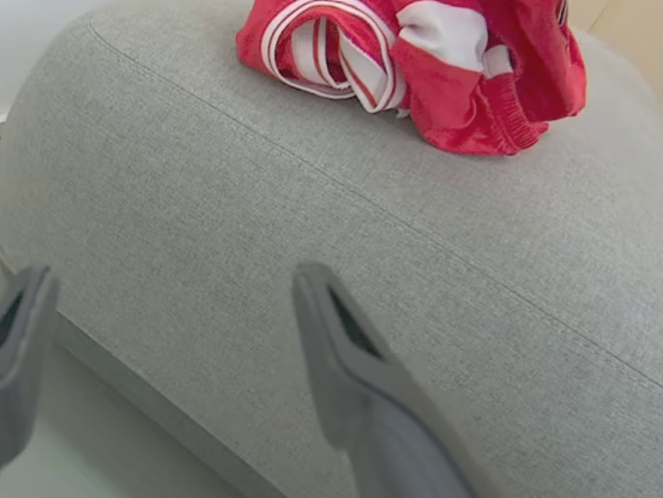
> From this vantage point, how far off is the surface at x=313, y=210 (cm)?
37.1 cm
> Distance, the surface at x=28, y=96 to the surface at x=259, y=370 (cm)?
26.7 cm
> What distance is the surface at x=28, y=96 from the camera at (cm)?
40.2 cm
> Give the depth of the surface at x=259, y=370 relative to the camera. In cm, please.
40.1 cm
